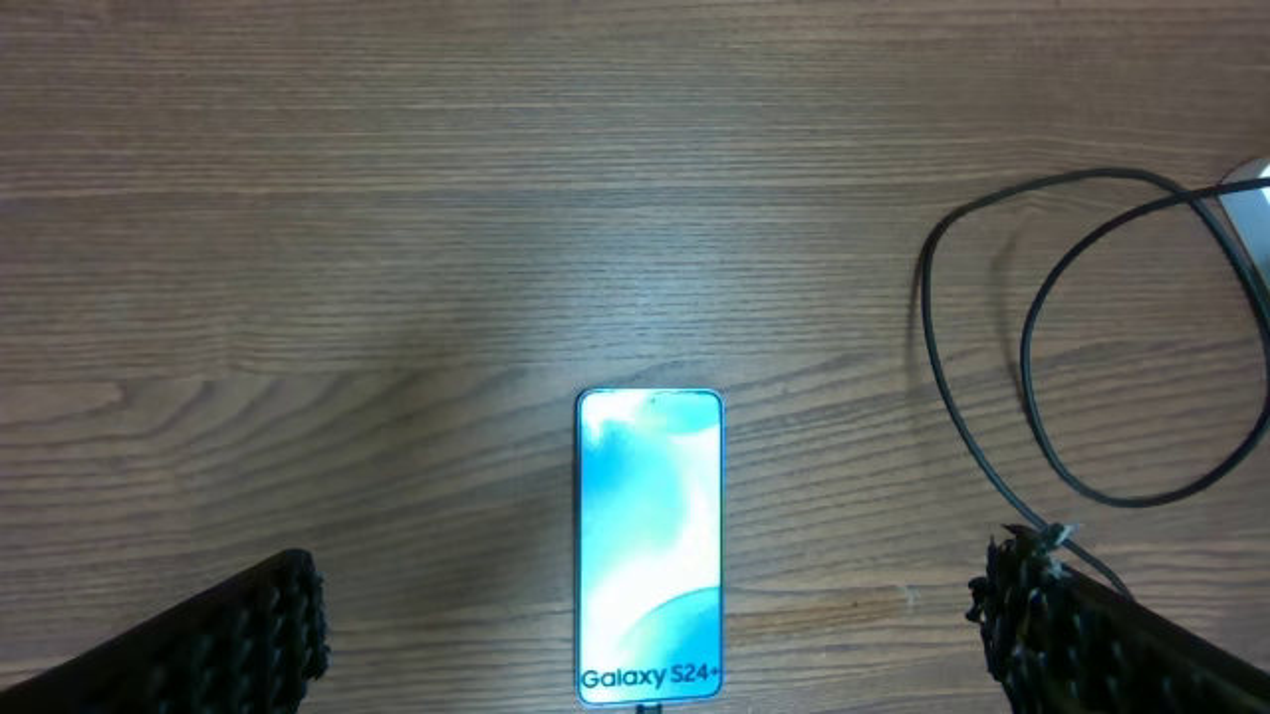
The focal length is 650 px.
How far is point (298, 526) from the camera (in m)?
0.309
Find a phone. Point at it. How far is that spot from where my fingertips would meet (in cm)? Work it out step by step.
Where the fingertips would meet: pixel (630, 587), depth ≈ 9.5 cm
Phone: pixel (649, 429), depth ≈ 32.9 cm
Ahead = object depth − fingertip depth = 32.9 − 9.5 = 23.4 cm
Right of the fingertips ≈ 0.7 cm
Down from the fingertips ≈ 0.2 cm
Straight-line distance = √(ahead² + right² + down²) = √(23.4² + 0.7² + 0.2²) = 23.4 cm
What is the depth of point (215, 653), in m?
0.066
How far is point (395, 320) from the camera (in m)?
0.320
